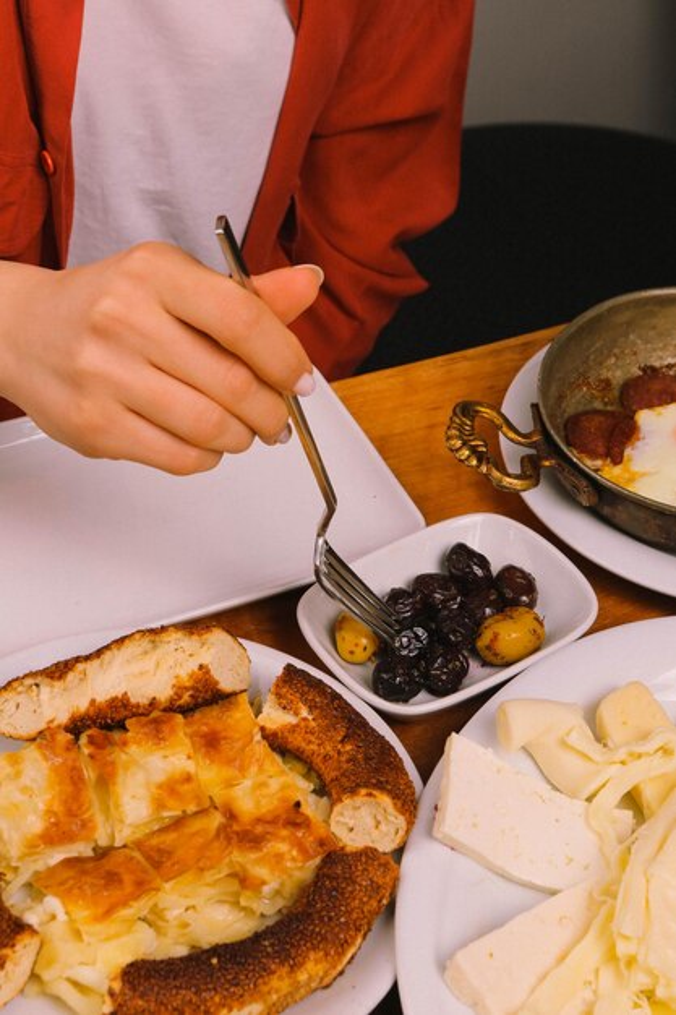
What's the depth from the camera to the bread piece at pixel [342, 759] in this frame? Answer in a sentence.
The depth is 686 mm.

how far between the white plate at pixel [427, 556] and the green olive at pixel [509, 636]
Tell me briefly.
63 mm or so.

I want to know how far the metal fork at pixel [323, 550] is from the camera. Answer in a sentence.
The camera is 751 mm from the metal fork at pixel [323, 550].

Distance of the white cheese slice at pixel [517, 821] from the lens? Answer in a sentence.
It's roughly 675 mm from the lens.

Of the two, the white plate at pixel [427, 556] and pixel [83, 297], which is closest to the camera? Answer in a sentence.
I'd say pixel [83, 297].

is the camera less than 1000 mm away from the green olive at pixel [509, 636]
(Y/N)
Y

